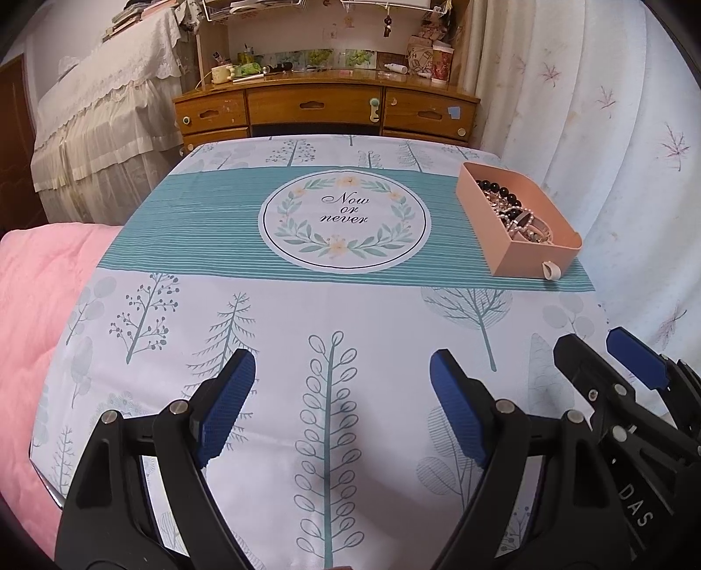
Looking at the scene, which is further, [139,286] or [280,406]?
[139,286]

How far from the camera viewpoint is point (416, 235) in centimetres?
28.7

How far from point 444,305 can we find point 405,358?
0.065 meters

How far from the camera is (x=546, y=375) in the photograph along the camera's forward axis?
0.175 meters

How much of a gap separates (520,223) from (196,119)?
114.3cm

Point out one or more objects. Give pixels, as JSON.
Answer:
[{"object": "pink quilt", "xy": [40, 297]}]

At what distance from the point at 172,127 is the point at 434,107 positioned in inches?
43.64

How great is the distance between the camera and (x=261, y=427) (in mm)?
157

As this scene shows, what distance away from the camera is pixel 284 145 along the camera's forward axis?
17.97 inches

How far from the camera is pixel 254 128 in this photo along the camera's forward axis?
0.888 m

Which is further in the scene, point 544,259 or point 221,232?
point 221,232

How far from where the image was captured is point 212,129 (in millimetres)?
877

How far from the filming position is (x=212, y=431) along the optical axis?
0.068 metres

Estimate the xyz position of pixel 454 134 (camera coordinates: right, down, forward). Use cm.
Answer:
(41.0, -52.7, 84.2)

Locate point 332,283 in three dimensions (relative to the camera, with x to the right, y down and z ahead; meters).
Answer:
(-0.011, 0.006, 0.240)

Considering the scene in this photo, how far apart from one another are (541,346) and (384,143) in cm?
43.6

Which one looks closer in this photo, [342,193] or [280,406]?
[280,406]

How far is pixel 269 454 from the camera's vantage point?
0.144 metres
